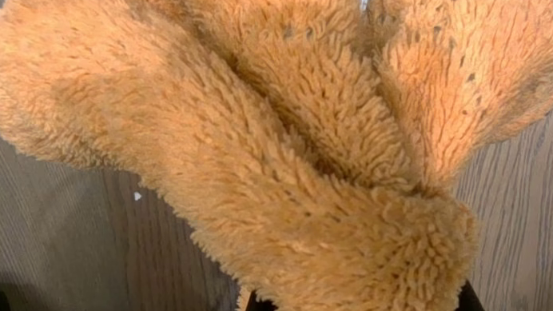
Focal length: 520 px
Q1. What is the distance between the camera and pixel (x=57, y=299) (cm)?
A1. Looks like 51.9 centimeters.

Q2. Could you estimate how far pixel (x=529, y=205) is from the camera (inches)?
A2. Depth: 17.5 inches.

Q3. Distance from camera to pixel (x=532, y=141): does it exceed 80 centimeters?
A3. no

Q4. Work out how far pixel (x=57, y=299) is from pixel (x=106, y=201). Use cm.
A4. approx 12.9 centimeters

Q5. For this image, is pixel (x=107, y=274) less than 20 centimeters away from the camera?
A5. no

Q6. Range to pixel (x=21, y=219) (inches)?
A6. Maybe 19.4 inches.

